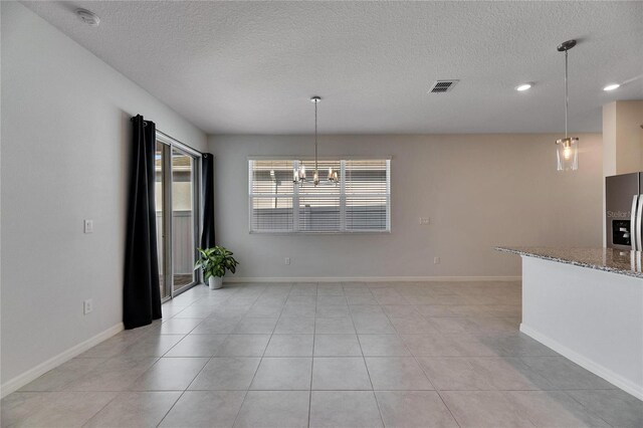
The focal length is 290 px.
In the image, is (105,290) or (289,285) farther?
(289,285)

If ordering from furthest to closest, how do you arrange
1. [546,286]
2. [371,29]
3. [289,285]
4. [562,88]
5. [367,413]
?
[289,285] → [562,88] → [546,286] → [371,29] → [367,413]

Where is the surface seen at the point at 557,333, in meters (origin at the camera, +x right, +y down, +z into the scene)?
(2.21, 1.12, 2.71)

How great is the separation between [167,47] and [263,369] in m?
2.98

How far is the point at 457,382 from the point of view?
2199 millimetres

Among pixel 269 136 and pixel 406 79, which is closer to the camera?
pixel 406 79

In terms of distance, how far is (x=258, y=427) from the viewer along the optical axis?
1738mm

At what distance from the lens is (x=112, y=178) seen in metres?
3.11

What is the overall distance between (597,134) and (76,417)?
820cm

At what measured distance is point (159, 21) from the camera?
90.7 inches

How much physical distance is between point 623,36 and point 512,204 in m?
3.47

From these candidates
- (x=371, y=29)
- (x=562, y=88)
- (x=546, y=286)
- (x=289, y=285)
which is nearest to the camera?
(x=371, y=29)

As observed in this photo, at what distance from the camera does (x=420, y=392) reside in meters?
2.08

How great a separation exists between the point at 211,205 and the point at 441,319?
4.16 metres

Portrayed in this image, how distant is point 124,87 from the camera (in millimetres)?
3254

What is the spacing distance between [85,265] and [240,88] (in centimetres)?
249

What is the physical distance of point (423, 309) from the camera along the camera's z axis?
3885 millimetres

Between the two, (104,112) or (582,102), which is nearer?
(104,112)

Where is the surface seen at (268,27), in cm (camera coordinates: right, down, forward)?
(-43, -152, 236)

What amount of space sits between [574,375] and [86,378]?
3849 millimetres

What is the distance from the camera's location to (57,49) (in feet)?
8.08

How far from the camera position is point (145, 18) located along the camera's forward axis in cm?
227

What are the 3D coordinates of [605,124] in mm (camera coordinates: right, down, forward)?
(4055, -1285, 4129)
